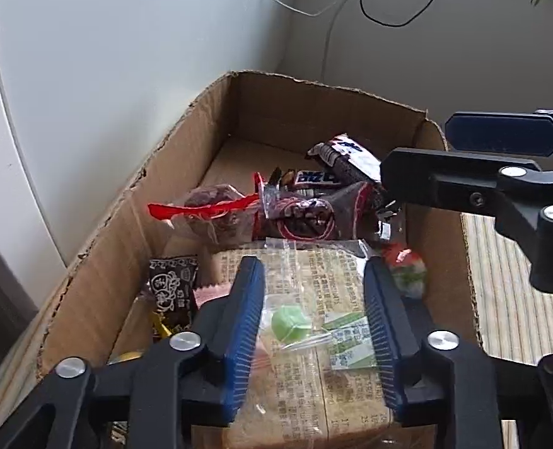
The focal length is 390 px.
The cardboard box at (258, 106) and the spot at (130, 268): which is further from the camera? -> cardboard box at (258, 106)
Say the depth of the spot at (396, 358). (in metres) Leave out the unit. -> 0.077
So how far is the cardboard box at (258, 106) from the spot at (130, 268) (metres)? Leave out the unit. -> 0.169
